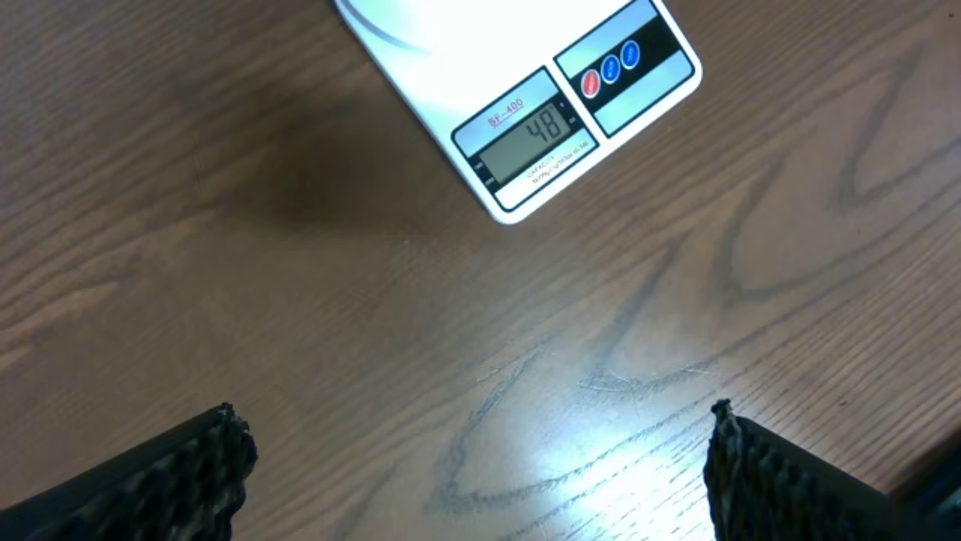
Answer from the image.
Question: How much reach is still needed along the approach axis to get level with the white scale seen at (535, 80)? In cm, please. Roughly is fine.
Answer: Around 22 centimeters.

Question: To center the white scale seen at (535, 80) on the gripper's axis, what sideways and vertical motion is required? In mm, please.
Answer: Right: 29 millimeters, up: 48 millimeters.

